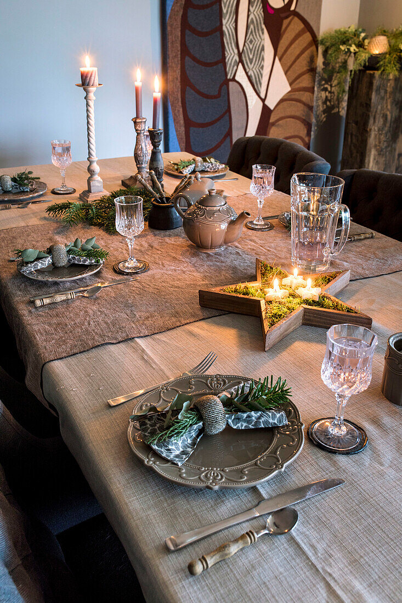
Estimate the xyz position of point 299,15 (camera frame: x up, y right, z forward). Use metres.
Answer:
(2.19, 0.75, 3.74)

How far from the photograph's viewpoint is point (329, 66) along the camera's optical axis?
4.01m

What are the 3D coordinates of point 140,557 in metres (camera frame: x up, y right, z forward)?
(-0.29, -0.07, 0.56)

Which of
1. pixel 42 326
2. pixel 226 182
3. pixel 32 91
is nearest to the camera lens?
pixel 42 326

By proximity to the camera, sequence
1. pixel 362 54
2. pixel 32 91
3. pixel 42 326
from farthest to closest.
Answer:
pixel 362 54 → pixel 32 91 → pixel 42 326

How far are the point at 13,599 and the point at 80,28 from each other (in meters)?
3.21

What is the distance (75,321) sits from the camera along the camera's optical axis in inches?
40.7

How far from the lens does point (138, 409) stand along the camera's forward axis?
0.74 metres

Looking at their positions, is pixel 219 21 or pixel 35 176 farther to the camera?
pixel 219 21

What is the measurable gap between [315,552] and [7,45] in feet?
10.3

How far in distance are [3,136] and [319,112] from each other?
257 centimetres

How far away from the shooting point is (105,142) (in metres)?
3.38

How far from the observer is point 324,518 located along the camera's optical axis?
0.60 m

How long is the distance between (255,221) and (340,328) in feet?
3.05

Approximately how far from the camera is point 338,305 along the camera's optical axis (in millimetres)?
1030

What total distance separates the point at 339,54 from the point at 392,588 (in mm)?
4131

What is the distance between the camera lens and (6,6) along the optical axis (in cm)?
275

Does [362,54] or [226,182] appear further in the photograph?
[362,54]

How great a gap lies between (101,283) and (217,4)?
2976 millimetres

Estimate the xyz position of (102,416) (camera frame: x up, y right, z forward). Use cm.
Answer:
(-18, -15, 77)

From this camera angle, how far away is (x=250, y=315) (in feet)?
3.46

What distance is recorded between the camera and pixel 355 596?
0.52 meters

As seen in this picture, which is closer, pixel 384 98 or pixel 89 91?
pixel 89 91
